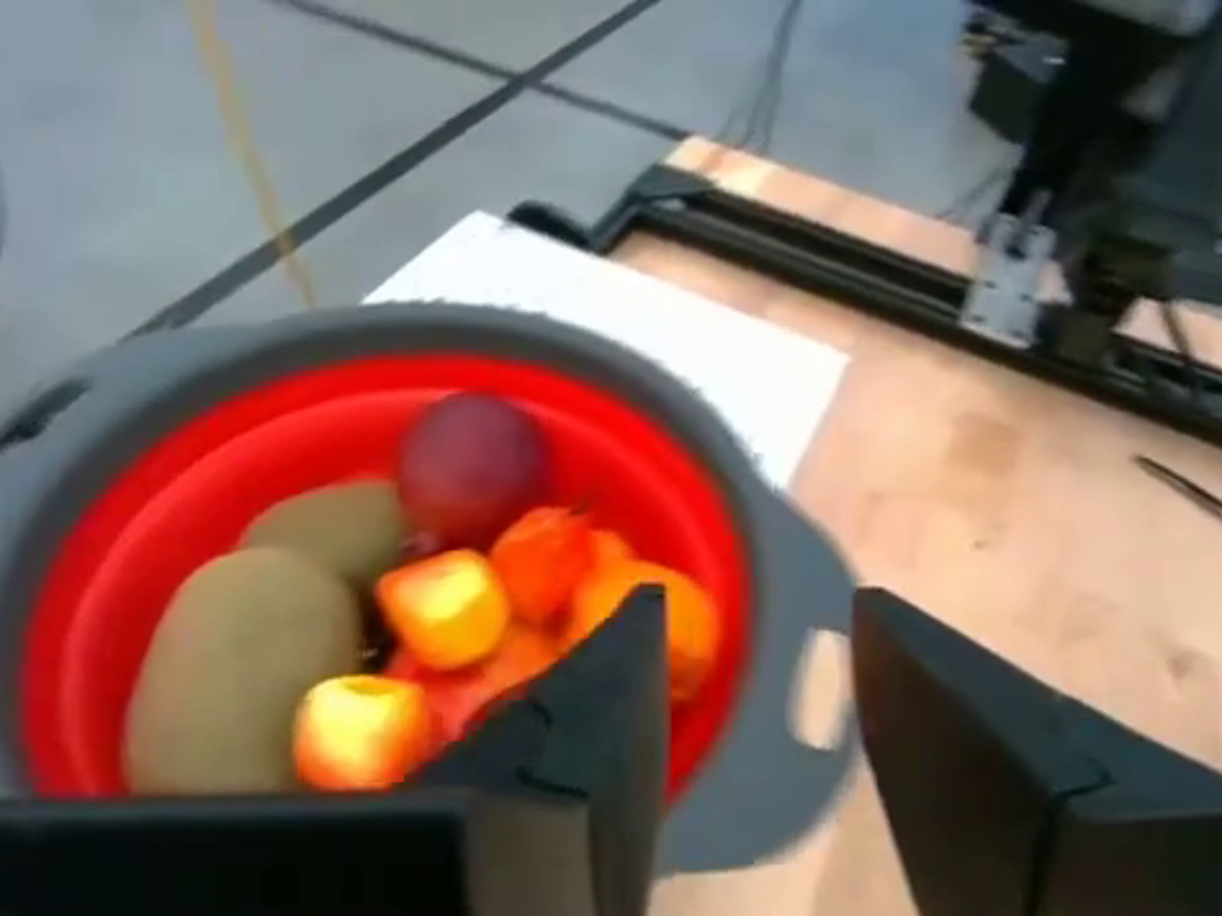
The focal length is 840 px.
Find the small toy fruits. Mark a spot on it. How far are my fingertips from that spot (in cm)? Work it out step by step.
Where the fingertips would meet: at (755, 617), depth ≈ 11.0 cm
Small toy fruits: at (405, 631), depth ≈ 20.7 cm
Forward = object depth - fingertip depth = 20.7 - 11.0 = 9.7 cm
Right of the fingertips ≈ -7.8 cm
Down from the fingertips ≈ 2.1 cm
Distance = sqrt(forward^2 + right^2 + down^2) = sqrt(9.7^2 + (-7.8)^2 + 2.1^2) = 12.6 cm
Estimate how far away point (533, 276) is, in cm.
42.7
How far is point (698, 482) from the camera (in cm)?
26.1
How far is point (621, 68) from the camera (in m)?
2.81
